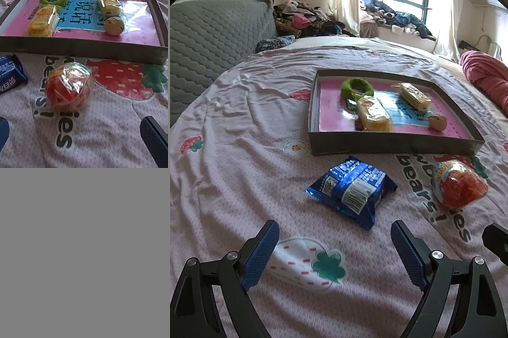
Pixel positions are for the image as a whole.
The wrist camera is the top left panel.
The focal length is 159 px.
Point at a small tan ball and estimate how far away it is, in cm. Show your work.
Location: (114, 25)
Edge pixels: (103, 25), (124, 26)
Size in pixels = √((124 − 103)² + (26 − 25)²) = 21 px
Physical size ≈ 3.4 cm
Distance from the camera = focal length × physical size ÷ size in pixels = 159 × 3.4 ÷ 21 = 25.7 cm
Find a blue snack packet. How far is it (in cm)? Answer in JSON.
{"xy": [0, 75], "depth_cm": 20.3}
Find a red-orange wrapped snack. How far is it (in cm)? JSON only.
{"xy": [68, 87], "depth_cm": 14.9}
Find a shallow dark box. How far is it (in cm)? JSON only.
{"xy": [77, 48], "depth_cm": 23.3}
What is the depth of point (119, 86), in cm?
20.2
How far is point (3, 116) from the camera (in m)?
0.181
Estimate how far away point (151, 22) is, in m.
0.276
